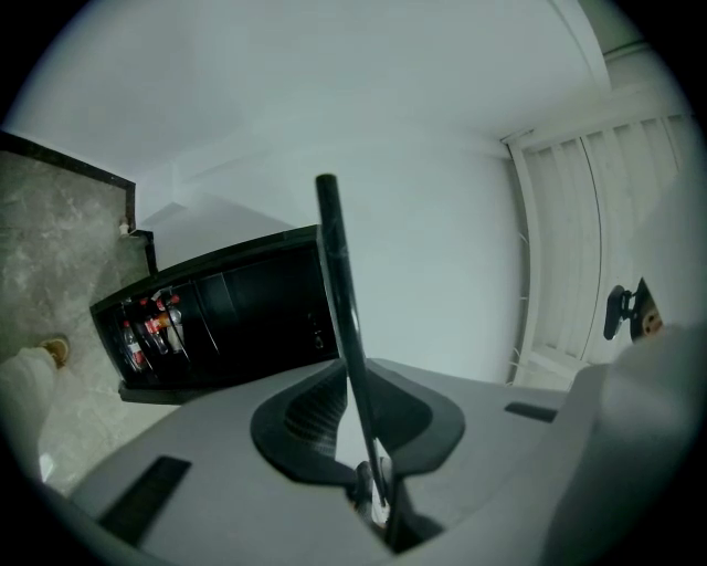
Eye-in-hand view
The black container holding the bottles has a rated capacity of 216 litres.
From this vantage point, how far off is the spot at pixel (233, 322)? around 24.8 in
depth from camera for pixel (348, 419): around 34.9 in
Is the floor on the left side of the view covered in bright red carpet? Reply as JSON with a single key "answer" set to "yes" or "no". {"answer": "no"}
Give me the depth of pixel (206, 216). around 23.8 in
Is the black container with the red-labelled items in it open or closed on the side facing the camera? It is open on the side facing the camera.
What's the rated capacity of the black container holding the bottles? 216 litres
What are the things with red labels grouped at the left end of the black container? drink bottles
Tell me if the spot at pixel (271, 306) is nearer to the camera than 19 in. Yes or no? no
